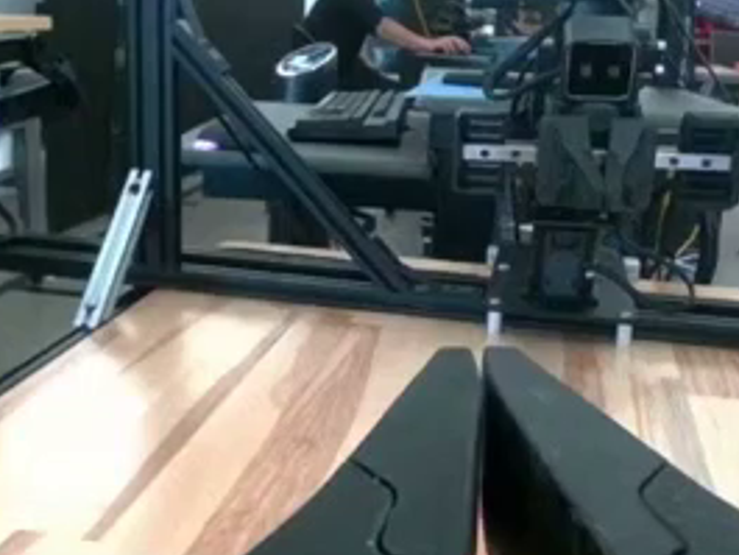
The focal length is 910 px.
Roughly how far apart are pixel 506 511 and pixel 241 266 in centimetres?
78.0

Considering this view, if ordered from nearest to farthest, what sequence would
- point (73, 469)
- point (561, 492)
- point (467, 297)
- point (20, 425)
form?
point (561, 492), point (73, 469), point (20, 425), point (467, 297)

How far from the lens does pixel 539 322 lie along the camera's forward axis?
0.749m

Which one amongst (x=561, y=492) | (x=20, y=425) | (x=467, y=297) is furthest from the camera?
(x=467, y=297)

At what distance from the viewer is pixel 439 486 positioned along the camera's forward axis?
0.071 metres

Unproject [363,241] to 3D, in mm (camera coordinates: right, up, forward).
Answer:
(-4, 32, 778)

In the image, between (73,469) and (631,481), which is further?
(73,469)

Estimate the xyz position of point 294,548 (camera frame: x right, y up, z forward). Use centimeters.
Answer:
(-0.5, -1.8, 6.1)

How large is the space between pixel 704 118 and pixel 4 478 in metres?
0.474

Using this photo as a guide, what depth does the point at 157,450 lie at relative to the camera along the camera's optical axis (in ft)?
1.767

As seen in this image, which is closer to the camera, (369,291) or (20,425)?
(20,425)

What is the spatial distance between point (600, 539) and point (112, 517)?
1.458 ft

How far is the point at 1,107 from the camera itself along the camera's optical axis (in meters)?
0.854

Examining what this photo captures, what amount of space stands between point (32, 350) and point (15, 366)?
5.1 cm

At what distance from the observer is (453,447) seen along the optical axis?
7.8cm

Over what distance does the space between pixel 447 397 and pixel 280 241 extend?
955mm

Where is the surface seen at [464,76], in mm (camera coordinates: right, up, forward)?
(138, 292, 1298)

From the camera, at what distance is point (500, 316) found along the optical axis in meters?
0.747

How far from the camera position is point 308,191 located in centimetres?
77.4

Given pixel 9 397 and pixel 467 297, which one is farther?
pixel 467 297

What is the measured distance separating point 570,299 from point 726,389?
0.152 metres

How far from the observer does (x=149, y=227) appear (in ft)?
2.647

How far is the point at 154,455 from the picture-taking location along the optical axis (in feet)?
1.742
